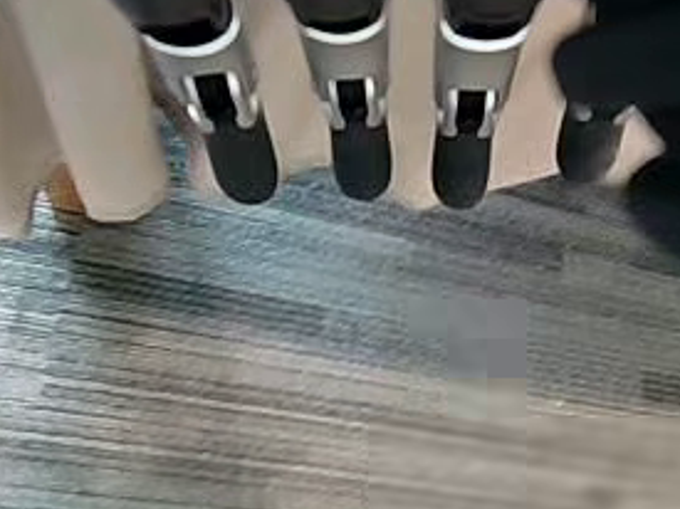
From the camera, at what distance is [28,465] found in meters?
0.601

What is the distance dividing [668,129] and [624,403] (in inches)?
29.03

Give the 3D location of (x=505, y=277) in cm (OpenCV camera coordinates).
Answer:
(16.3, 2.3, 72.4)

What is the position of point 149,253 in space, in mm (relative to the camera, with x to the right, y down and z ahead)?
(-162, -1, 650)

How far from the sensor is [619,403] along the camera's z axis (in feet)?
2.402

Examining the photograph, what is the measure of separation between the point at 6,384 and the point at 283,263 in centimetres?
24.0

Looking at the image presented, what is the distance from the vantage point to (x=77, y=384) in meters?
0.618

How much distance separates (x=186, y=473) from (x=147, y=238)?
0.199 metres

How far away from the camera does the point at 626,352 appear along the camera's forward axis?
741 mm

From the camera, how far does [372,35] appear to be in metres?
0.141

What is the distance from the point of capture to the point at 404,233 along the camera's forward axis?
710 millimetres

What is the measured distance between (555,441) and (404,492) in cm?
15.9

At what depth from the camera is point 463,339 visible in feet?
2.307

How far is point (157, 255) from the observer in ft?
2.136

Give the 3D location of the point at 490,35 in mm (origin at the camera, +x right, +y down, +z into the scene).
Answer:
(27, -39, 132)

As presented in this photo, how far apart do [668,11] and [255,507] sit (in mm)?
632

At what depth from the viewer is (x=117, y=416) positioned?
0.621 m

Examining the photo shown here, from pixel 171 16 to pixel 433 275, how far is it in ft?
1.987
